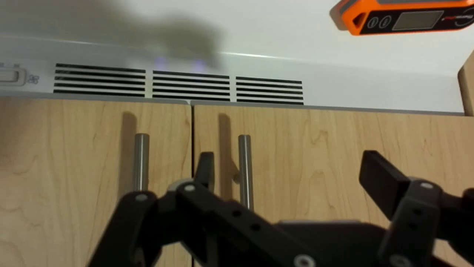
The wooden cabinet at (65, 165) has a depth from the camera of 23.7 cm.
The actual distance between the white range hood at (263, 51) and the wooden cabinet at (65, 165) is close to 23.1 cm.
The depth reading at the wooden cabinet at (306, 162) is 29.8 cm.
